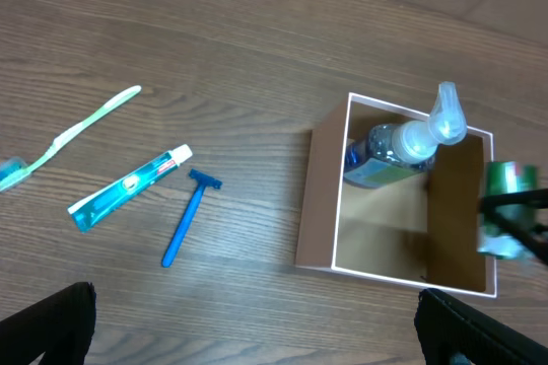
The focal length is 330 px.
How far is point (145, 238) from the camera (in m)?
0.369
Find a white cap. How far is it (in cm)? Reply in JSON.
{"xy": [181, 153], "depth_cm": 38.0}
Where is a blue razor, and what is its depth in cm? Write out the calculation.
Position in the image: (206, 180)
Edges: (165, 267), (207, 176)
Size in pixels = sqrt((207 - 165)^2 + (267 - 176)^2) = 100 px
True size: about 11.3 cm
Depth = focal length * true size / size in pixels = 330 * 11.3 / 100 = 37.3 cm
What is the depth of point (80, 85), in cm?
39.3
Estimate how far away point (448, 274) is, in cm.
40.2
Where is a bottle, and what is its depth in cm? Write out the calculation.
Position in the image: (391, 156)
Edges: (394, 123), (425, 170)
Size in pixels = sqrt((425 - 394)^2 + (170 - 123)^2) = 56 px
True size: about 6.1 cm
Depth = focal length * true size / size in pixels = 330 * 6.1 / 56 = 35.9 cm
